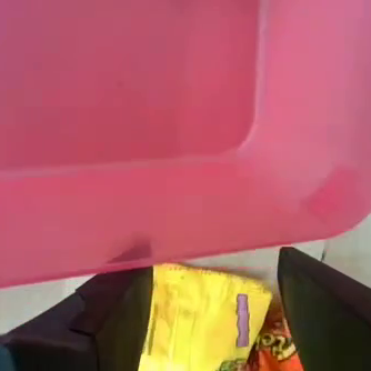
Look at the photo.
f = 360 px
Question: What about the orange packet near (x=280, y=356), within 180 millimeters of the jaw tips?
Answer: yep

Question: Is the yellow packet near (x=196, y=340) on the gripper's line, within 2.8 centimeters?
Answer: nope

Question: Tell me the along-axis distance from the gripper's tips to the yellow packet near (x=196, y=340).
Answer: 3.8 centimeters

